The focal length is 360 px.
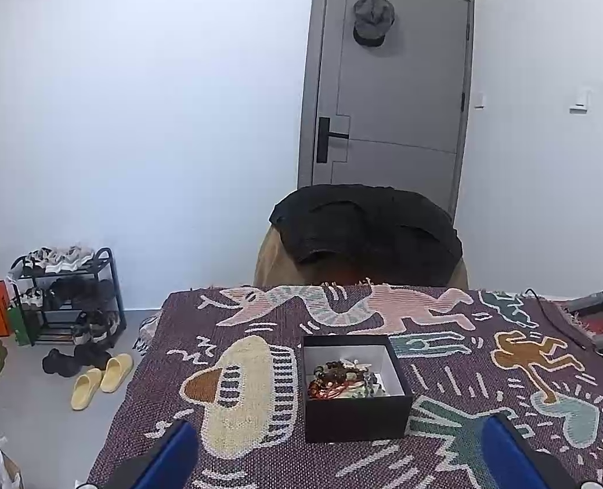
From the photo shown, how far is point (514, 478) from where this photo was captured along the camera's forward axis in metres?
0.07

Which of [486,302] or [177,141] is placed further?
[177,141]

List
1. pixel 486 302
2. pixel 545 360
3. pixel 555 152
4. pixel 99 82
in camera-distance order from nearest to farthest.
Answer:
pixel 545 360
pixel 486 302
pixel 555 152
pixel 99 82

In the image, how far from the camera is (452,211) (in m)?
1.93

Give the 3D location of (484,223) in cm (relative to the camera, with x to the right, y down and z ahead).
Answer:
(89.9, -13.7, 161.0)

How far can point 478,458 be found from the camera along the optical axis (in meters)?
0.28

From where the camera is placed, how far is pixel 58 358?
146.0cm

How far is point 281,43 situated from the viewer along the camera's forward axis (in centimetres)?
159.6

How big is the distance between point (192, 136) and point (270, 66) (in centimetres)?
51.2

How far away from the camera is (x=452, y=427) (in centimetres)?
32.8

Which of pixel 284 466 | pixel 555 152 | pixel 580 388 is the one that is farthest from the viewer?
pixel 555 152

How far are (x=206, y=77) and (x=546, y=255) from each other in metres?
1.73

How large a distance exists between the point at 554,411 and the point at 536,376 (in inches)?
3.09

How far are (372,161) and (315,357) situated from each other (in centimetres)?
156.2

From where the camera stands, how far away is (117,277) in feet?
6.09

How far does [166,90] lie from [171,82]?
47 millimetres

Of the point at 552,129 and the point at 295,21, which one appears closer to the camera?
the point at 552,129

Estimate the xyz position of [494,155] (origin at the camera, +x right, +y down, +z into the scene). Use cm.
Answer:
(91.4, -47.6, 152.5)

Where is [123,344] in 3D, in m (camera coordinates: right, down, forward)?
(-0.979, 0.493, 1.714)

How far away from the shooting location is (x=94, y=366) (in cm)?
149.2

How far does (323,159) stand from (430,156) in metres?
0.58

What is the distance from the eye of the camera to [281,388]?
0.40m

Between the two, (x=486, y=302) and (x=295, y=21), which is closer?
(x=486, y=302)
